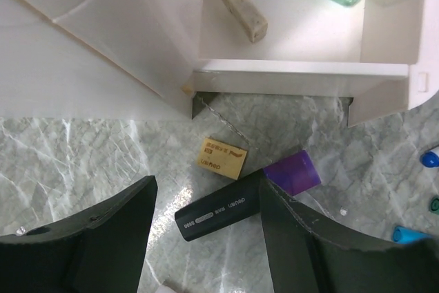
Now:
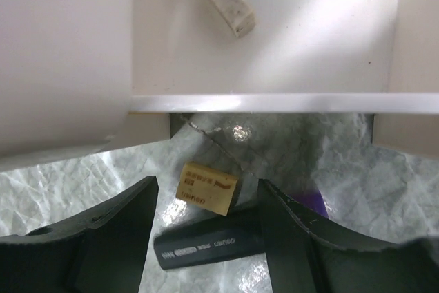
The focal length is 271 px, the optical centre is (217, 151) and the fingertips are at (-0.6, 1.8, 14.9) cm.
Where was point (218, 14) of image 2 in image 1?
[240, 25]
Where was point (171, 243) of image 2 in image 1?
[192, 213]
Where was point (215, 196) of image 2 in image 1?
[229, 162]
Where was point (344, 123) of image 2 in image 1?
[328, 111]
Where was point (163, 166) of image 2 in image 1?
[183, 142]
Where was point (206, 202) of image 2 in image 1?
[221, 168]
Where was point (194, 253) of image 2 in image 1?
[211, 218]
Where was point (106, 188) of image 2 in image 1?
[131, 160]
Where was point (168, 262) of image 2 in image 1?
[188, 232]
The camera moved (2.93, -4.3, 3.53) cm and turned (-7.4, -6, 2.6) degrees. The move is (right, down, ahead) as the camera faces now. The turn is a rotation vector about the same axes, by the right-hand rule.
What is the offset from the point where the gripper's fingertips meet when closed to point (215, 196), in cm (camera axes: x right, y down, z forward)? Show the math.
Same point in image 1: (229, 162)
Lens distortion: small
Corrected for the turn = (229, 162) rotated by (7.4, 6, -2.6) degrees = (257, 126)
Disparity in y = 126 - 196 = -70 px
Pixels from centre = 126 - 151 = -25 px
Depth = (focal length * move down - pixels from centre * move ahead) / disparity = (271 * (-4.3) - (-25) * 3.53) / (-70) = (-1165.3 - (-88.25)) / (-70) = -1077.05 / (-70) = 15.4 cm
Right of the camera = (x - centre x) * depth / focal length = (215 - 217) * 15.4 / 271 = -0.1 cm
Down from the camera = (y - centre y) * depth / focal length = (196 - 151) * 15.4 / 271 = 2.6 cm
From the fingertips = (right, down, depth) - fingertips = (-0.1, 2.6, 15.4) - (-0.6, 1.8, 14.9) = (0.5, 0.8, 0.5) cm
Would the fingertips close on that exact spot? yes
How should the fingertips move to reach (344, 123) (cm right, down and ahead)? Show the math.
Same point in image 1: (328, 111)
Lens distortion: small
Corrected for the turn = (328, 111) rotated by (7.4, 6, -2.6) degrees = (364, 65)
Disparity in y = 65 - 123 = -58 px
Pixels from centre = 65 - 151 = -86 px
Depth = (focal length * move down - pixels from centre * move ahead) / disparity = (271 * (-4.3) - (-86) * 3.53) / (-58) = (-1165.3 - (-303.58)) / (-58) = -861.72 / (-58) = 14.9 cm
Right of the camera = (x - centre x) * depth / focal length = (344 - 217) * 14.9 / 271 = 7.0 cm
Down from the camera = (y - centre y) * depth / focal length = (123 - 151) * 14.9 / 271 = -1.5 cm
From the fingertips = (right, down, depth) - fingertips = (7.0, -1.5, 14.9) - (-0.6, 1.8, 14.9) = (7.6, -3.3, 0.0) cm
Would the fingertips close on that exact spot? no
